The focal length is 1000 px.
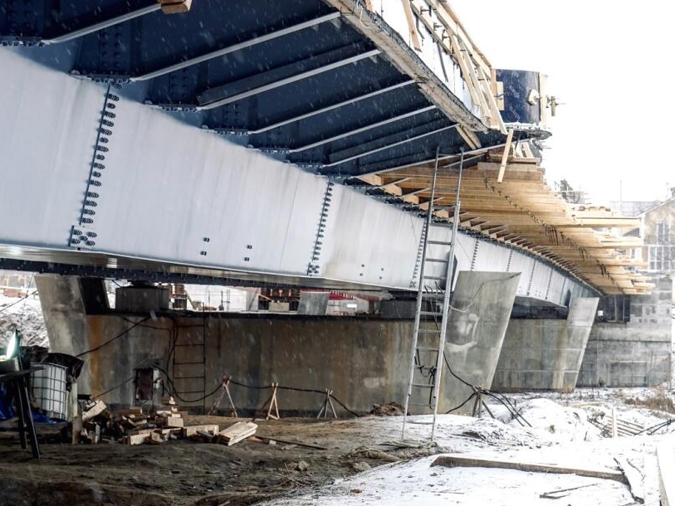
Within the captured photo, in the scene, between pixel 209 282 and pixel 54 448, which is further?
pixel 209 282

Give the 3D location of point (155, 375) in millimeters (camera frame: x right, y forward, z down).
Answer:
(-5073, 27850, 3418)

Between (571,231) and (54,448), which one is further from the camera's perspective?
(571,231)

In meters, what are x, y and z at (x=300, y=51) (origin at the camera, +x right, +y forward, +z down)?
(-0.33, 8.72, -1.76)

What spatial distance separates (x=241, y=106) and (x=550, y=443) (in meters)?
9.03

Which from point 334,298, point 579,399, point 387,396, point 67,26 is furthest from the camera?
point 334,298

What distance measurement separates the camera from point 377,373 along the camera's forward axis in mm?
27982

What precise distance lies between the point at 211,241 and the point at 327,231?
3796 millimetres

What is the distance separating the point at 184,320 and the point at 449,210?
39.4 feet

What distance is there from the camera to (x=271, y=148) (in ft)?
38.4

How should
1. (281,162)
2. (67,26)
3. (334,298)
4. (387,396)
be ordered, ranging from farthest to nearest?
(334,298)
(387,396)
(281,162)
(67,26)

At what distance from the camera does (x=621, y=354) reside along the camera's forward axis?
148 feet

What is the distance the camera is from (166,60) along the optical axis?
26.4 feet

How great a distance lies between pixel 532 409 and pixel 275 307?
29.9m

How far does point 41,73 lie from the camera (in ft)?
24.7

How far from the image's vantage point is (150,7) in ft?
22.2

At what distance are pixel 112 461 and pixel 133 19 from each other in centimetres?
670

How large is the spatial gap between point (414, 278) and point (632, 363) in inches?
1078

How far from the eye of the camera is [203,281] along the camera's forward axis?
20.6 meters

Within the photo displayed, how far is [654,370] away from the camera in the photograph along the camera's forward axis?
4403 cm

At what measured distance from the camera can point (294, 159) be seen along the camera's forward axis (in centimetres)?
1283

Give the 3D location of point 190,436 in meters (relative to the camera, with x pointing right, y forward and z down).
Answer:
(-2.24, 15.26, 2.81)

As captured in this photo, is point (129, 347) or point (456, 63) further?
point (129, 347)
